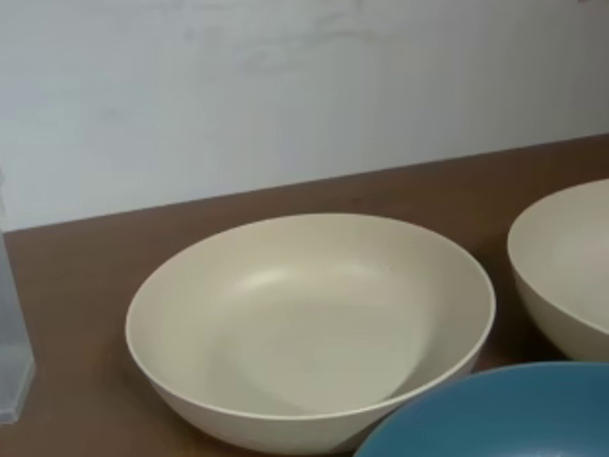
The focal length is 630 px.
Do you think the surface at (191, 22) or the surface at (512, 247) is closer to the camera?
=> the surface at (512, 247)
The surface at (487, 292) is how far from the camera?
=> 348 millimeters
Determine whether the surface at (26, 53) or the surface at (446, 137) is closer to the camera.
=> the surface at (26, 53)
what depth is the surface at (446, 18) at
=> 590 millimeters
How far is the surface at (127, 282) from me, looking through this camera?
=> 486 millimeters
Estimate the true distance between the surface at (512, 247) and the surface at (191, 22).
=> 333 millimeters
